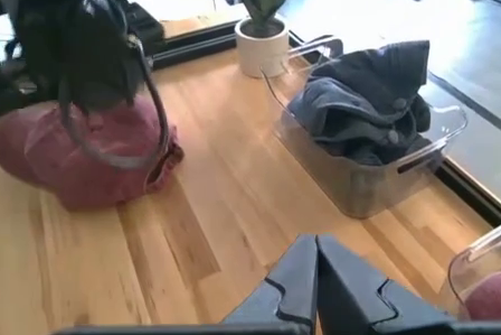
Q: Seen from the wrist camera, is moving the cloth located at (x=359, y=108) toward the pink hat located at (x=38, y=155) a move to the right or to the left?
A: left
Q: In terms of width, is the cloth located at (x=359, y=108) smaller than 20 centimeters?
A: yes
